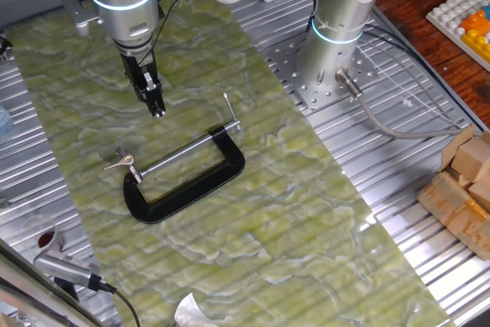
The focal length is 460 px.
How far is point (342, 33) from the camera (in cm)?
105.5
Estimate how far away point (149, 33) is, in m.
0.747
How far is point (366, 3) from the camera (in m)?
0.984
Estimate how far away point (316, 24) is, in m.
1.087
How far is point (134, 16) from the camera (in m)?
0.702
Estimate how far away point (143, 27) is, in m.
0.727
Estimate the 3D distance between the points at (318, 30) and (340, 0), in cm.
11.6
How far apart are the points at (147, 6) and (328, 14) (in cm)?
48.6
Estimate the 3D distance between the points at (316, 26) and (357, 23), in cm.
9.9
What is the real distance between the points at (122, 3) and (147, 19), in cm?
5.9
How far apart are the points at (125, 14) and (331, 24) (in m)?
0.534
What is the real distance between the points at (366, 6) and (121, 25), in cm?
55.9
